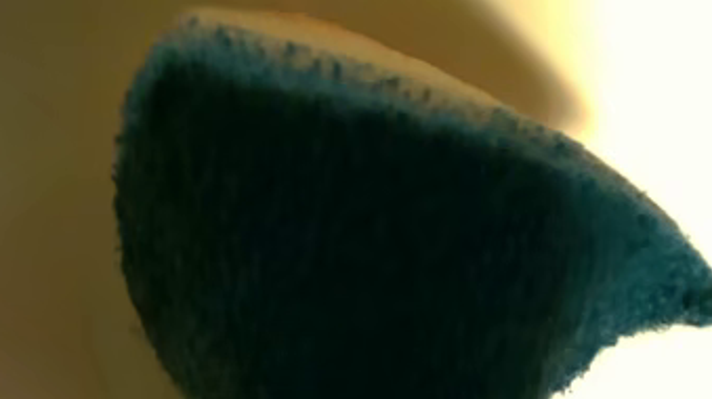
Please tell me whether pixel [677, 164] or the green sponge at [389, 299] is farther from the camera.
1: the green sponge at [389, 299] 2: pixel [677, 164]
-> 2
closer one? pixel [131, 345] / pixel [305, 355]
1: pixel [305, 355] 2: pixel [131, 345]
-> 1
Determine whether pixel [341, 24] is located at a distance greater than 18 centimeters from the camera.
1: No 2: Yes
-> 1
What's the camera depth reading for pixel [332, 255]?
1: 4.3 centimeters 2: 6.4 centimeters
-> 2
Find the depth of pixel [391, 164].
1: 1.4 centimeters 2: 3.9 centimeters 3: 2.3 centimeters 4: 6.6 centimeters
-> 4
how far away is pixel [93, 192] from the camera in this shot
1: 7.7 centimeters 2: 3.9 centimeters
-> 1
Give the 3D distance separating pixel [391, 164] and the green sponge at [389, 299].
-> 1.3 centimeters
